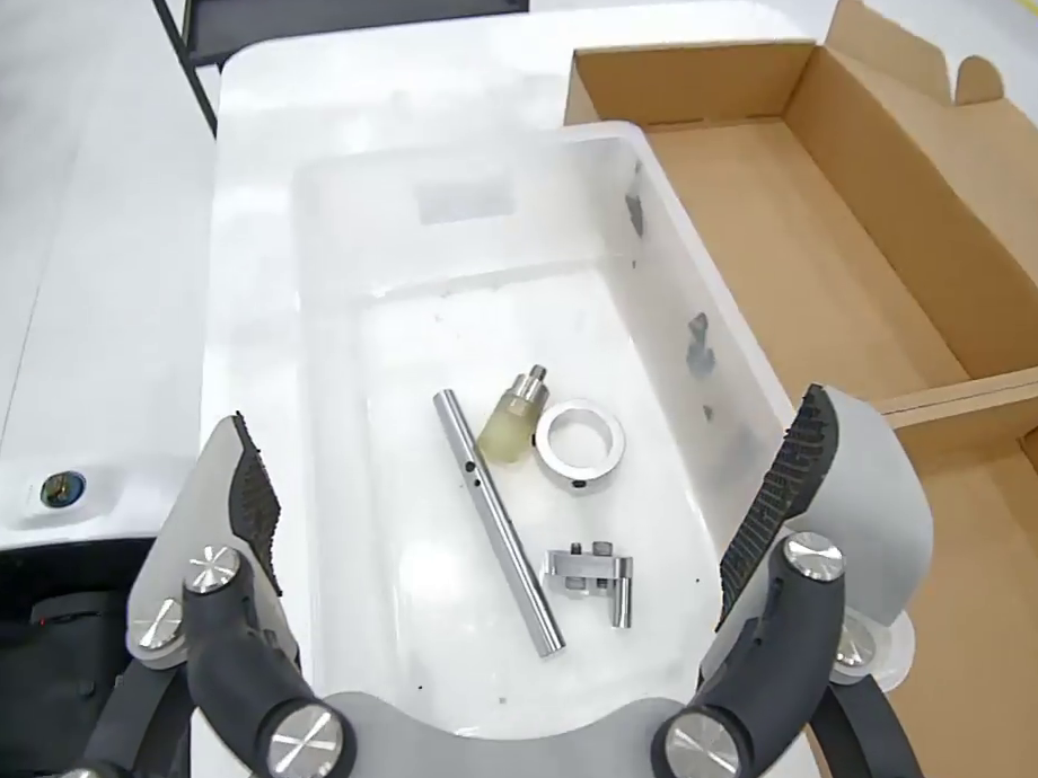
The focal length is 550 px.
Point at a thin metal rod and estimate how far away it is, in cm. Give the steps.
Pixel: (480, 485)
Opposite edges: (439, 391), (553, 652)
Size in the image = √((553 - 439)² + (652 - 391)²) = 285 px
Actual size ≈ 15.3 cm
Distance = focal length · actual size / size in the image = 550 · 15.3 / 285 = 29.5 cm
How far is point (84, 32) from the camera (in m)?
1.755
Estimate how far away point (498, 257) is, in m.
0.381
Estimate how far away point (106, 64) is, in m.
1.657
